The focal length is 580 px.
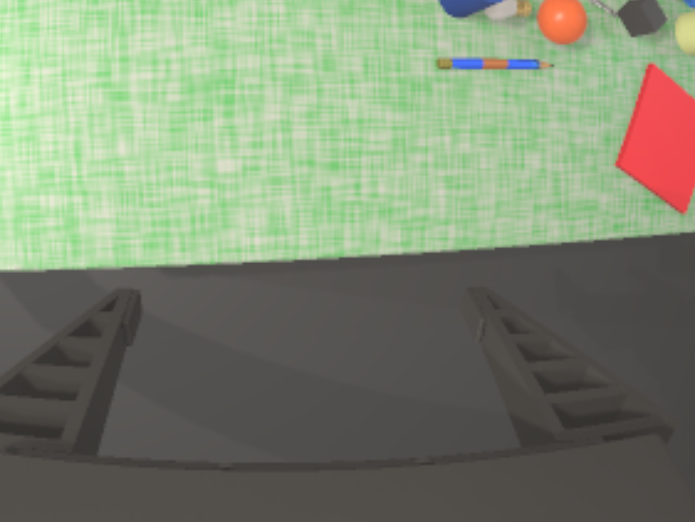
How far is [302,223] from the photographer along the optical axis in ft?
1.397

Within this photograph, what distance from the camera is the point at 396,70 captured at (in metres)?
0.421

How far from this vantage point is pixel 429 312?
3.987ft

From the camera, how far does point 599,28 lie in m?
0.462

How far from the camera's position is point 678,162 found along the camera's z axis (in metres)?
0.503

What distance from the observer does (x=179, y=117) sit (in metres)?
0.387

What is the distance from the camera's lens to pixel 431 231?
45.4cm

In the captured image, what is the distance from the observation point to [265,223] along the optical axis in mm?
419
